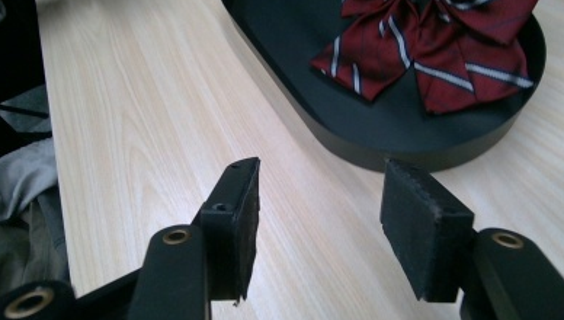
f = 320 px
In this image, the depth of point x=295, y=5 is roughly 11.4 inches.
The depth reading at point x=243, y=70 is 10.7 inches.
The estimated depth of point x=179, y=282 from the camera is 2.2 inches.
